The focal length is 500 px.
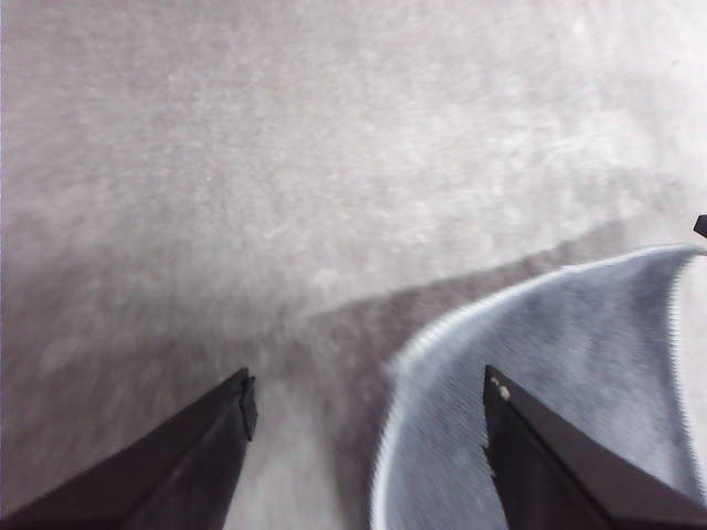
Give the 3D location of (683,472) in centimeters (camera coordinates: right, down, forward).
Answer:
(19.3, 12.7, 30.7)

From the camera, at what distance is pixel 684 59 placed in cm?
46.4

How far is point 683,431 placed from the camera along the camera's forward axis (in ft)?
1.056

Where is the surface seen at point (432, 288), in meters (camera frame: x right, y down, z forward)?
(0.024, 0.009, 0.189)

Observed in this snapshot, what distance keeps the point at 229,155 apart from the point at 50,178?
1.78 inches

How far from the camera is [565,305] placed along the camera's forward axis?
0.250 metres

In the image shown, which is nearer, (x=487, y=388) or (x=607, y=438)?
(x=487, y=388)

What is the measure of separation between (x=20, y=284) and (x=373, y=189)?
109 millimetres

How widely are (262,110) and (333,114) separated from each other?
0.028 metres

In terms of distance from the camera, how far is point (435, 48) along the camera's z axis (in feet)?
0.711

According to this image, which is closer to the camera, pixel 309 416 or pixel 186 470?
pixel 186 470

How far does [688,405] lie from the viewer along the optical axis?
0.338 m

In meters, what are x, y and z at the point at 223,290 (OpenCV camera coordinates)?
(-0.039, 0.007, 0.135)

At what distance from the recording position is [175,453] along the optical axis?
8.4 centimetres

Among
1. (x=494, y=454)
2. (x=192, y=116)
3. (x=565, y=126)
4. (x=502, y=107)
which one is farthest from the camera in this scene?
(x=565, y=126)

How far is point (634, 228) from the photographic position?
1.058 ft

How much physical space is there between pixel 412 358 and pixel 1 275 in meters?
0.120

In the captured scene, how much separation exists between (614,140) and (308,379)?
10.81 inches

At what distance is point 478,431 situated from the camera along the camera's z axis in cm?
19.2

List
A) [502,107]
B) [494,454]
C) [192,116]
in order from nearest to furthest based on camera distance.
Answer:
1. [494,454]
2. [192,116]
3. [502,107]

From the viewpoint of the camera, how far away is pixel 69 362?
0.109 m

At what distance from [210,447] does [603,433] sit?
224 mm

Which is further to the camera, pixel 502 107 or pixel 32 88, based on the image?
pixel 502 107
